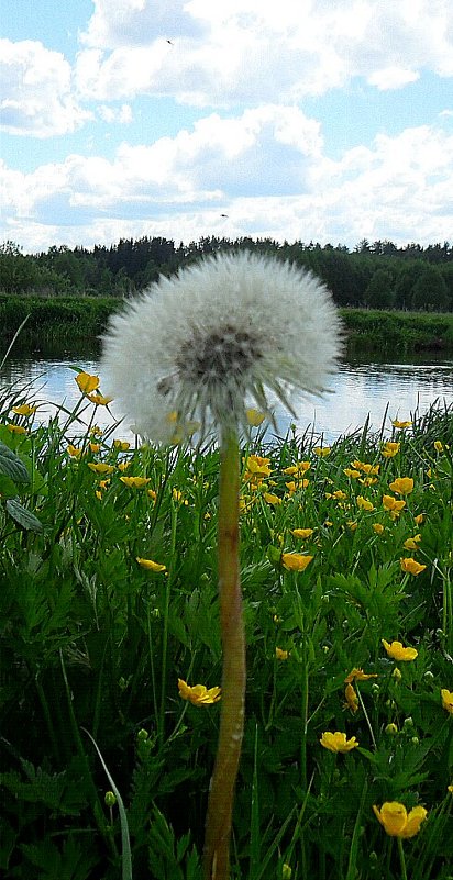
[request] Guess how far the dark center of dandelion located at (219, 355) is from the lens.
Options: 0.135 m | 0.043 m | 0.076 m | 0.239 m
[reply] 0.239 m
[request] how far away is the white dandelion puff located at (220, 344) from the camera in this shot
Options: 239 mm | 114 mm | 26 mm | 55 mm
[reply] 239 mm
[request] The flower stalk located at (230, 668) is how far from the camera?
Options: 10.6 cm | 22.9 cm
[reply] 22.9 cm
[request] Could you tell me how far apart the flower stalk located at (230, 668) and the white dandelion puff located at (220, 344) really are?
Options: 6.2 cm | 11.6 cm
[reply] 6.2 cm
